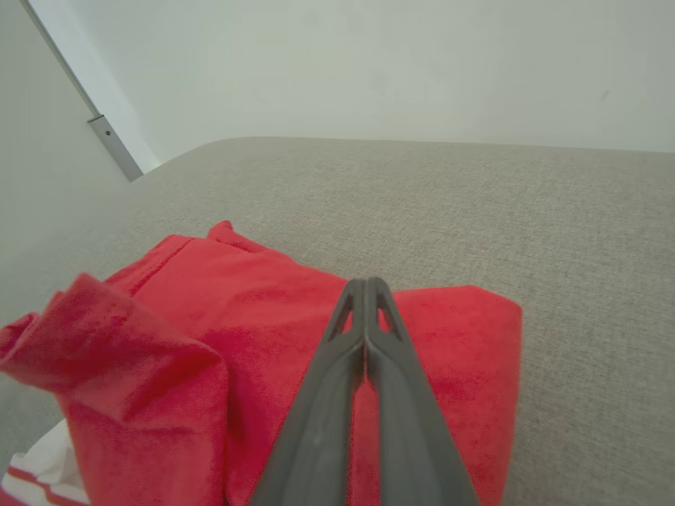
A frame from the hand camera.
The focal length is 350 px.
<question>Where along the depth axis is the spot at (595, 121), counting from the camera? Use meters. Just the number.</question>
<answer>0.395</answer>
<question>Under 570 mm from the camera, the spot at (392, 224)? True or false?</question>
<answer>True.</answer>
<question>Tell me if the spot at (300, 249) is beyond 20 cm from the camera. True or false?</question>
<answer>True.</answer>
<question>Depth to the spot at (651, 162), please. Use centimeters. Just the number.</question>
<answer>23.5</answer>
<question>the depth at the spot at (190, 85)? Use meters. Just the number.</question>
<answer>0.804</answer>
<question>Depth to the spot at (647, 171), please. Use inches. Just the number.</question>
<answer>8.9</answer>
